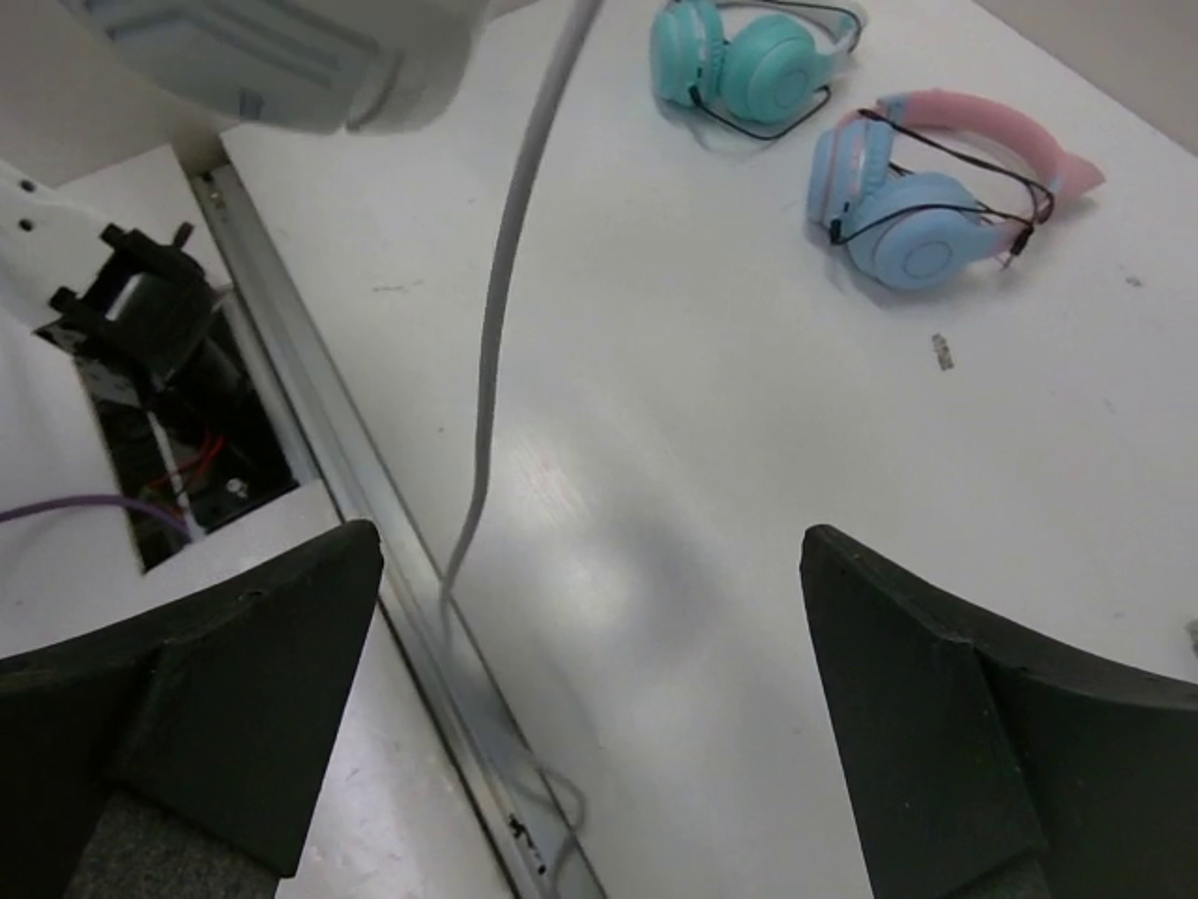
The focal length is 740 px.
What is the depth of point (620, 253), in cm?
58.7
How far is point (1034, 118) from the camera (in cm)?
63.5
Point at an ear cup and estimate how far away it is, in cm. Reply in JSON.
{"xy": [775, 66], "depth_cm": 58.7}
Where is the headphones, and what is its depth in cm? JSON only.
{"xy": [912, 229], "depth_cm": 49.9}
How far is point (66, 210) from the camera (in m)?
0.386
